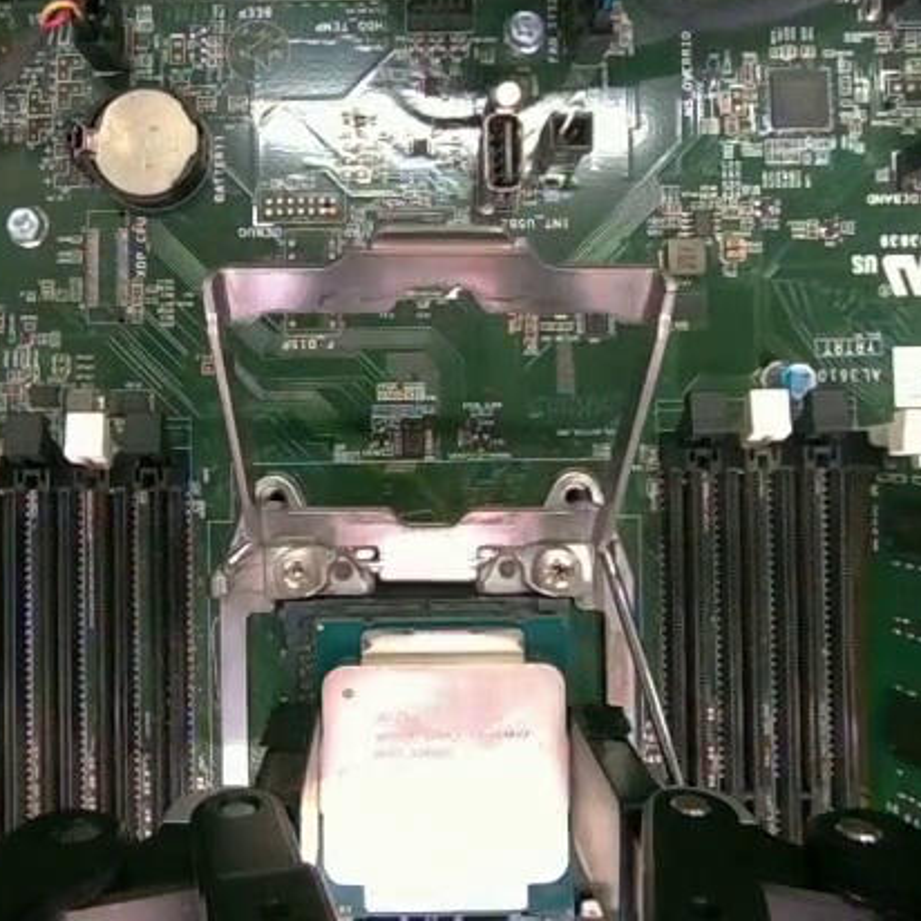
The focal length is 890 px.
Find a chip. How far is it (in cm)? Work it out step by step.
Pixel: (801, 92)
Edges: (770, 100), (830, 100)
Size in the image = 830 − 770 = 60 px
Physical size ≈ 1.1 cm
Distance from the camera = focal length × physical size / size in the image = 890 × 1.1 / 60 = 16.3 cm
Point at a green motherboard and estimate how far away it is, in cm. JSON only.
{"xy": [866, 193], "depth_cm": 16.6}
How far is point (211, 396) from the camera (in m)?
0.17
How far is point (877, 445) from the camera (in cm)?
15.2
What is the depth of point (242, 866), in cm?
9.4
